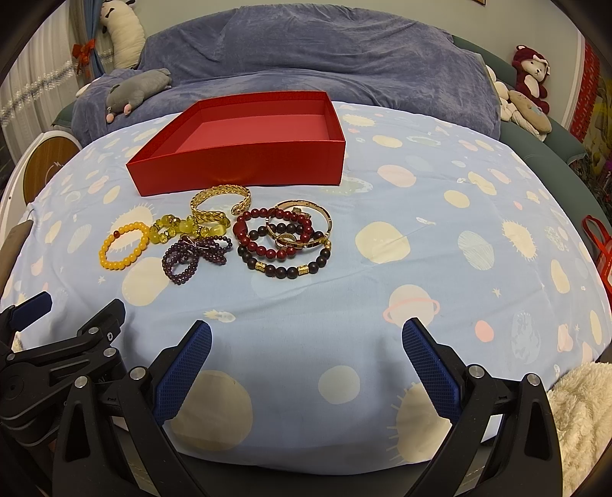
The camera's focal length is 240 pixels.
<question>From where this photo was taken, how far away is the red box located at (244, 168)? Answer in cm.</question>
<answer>21.7</answer>
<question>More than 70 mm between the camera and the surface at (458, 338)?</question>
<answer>Yes</answer>
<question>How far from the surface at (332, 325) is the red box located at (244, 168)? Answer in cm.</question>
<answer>16.8</answer>
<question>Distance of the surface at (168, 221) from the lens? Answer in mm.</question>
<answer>195</answer>
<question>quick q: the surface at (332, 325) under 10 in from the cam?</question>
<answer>Yes</answer>
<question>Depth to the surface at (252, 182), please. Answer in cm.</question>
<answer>23.1</answer>
